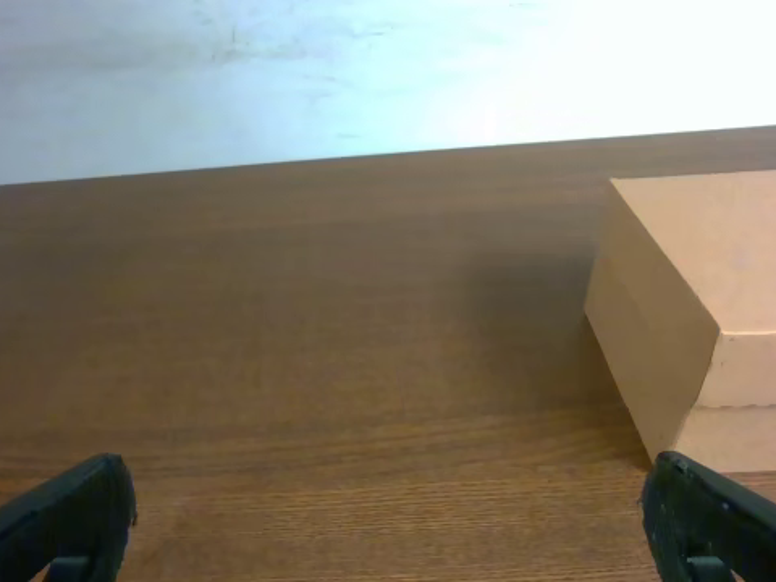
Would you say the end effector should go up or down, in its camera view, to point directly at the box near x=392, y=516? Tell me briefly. Nudge it down.
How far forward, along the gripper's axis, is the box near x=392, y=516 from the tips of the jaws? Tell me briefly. About 111 mm.
